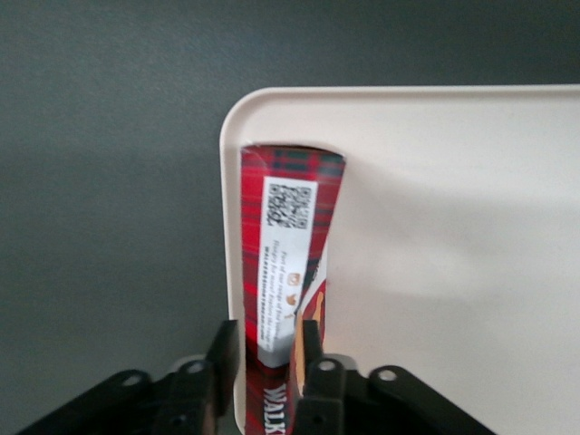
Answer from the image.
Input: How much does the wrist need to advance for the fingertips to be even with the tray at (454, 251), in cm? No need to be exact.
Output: 7 centimetres
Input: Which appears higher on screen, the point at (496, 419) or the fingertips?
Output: the fingertips
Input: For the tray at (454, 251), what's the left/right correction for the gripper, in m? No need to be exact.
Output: 0.12 metres to the right
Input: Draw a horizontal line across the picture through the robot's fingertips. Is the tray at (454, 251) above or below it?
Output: above
